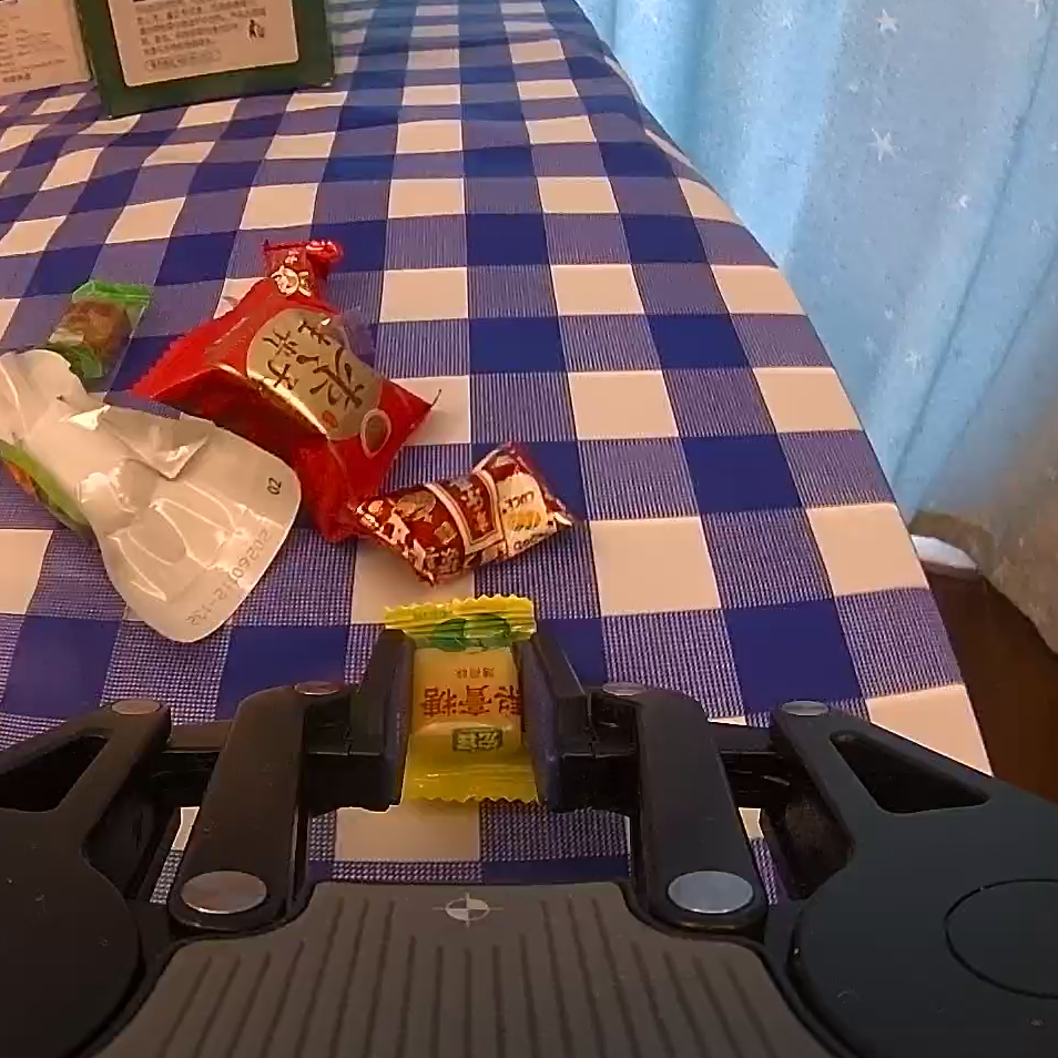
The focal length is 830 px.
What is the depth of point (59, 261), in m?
0.292
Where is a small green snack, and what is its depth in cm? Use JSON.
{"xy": [101, 315], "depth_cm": 24.9}
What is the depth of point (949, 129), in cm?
58.2
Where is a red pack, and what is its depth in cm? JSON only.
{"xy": [274, 370], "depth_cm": 19.4}
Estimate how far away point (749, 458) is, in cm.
21.4
